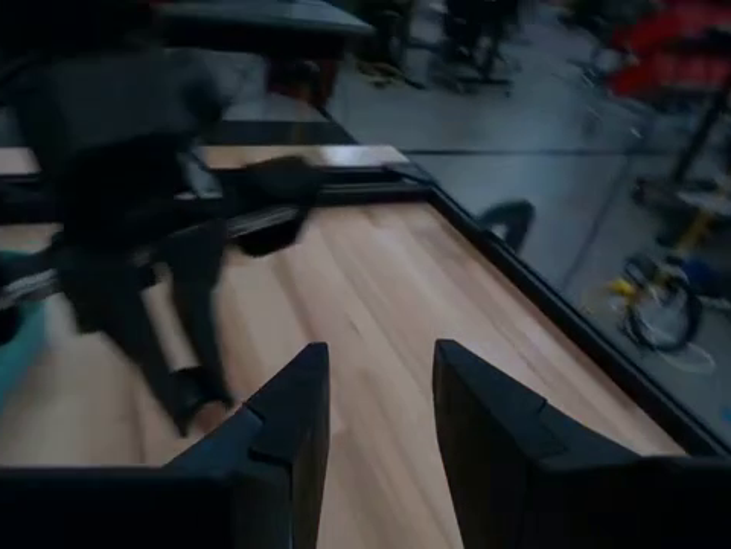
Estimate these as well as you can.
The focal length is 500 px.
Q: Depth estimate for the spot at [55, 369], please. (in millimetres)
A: 335 mm or so.
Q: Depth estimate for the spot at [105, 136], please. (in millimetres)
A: 173 mm or so.
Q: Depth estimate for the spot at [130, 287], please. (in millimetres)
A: 195 mm or so.
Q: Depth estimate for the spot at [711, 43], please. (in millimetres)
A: 3136 mm or so.
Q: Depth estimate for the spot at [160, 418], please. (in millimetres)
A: 324 mm or so.
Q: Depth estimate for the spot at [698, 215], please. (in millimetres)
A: 2572 mm or so.
